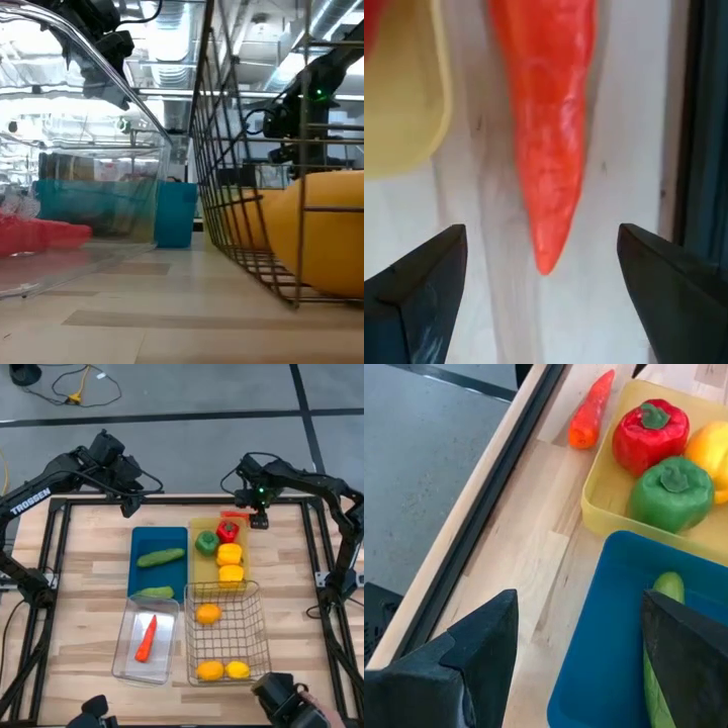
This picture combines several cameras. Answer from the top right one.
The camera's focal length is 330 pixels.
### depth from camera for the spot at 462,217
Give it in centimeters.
15.5

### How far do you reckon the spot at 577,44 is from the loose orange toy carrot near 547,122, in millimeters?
30

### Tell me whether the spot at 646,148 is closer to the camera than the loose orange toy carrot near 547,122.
no

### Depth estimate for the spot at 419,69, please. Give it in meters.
0.132

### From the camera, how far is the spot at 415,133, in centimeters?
13.9

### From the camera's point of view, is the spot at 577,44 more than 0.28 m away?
no

